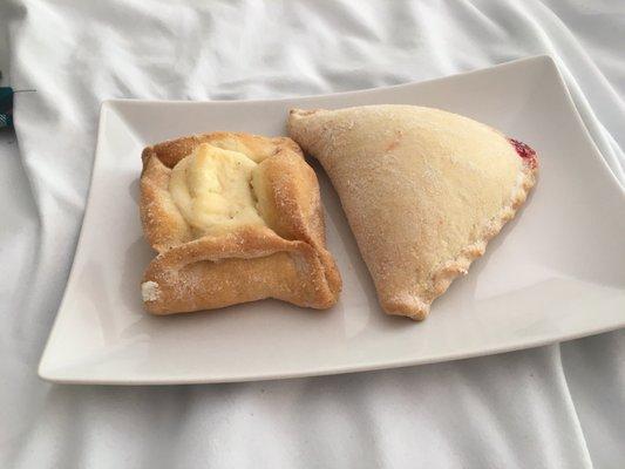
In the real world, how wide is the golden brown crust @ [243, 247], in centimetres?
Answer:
8.0 cm
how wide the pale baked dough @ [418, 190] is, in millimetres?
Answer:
111 mm
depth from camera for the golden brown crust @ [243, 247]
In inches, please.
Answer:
17.5 in
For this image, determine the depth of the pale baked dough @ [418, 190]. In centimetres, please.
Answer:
46.8 cm
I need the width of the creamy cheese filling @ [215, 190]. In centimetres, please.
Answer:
4.2 cm
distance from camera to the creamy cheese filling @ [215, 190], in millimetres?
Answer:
470 mm
